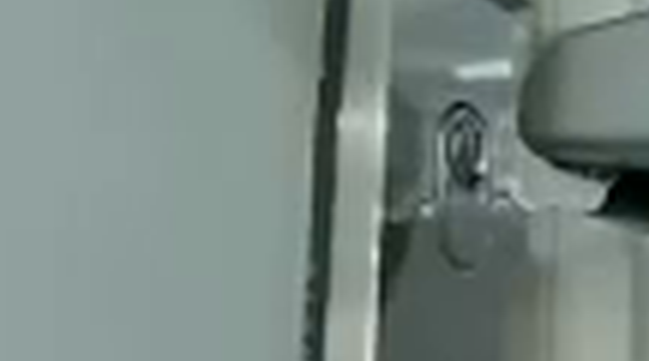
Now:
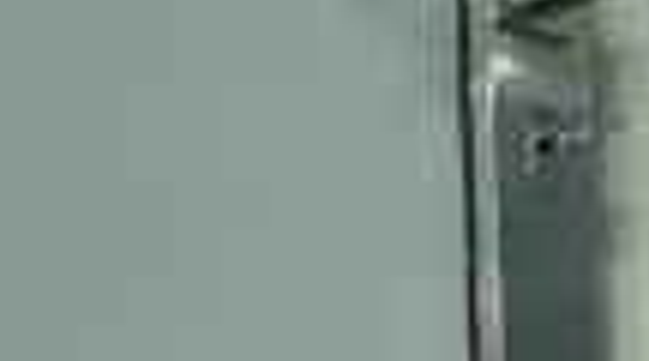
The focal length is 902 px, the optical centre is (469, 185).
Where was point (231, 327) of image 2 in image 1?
out of view
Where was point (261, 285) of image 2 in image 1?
out of view
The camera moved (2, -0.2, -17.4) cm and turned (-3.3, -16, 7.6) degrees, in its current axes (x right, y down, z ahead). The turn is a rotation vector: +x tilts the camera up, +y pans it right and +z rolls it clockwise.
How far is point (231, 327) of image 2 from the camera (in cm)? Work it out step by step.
In image 1: out of view, so can't triangulate
Depth by eye ≈ 27.3 cm
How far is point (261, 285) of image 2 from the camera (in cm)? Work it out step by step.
In image 1: out of view, so can't triangulate
Depth by eye ≈ 28.3 cm
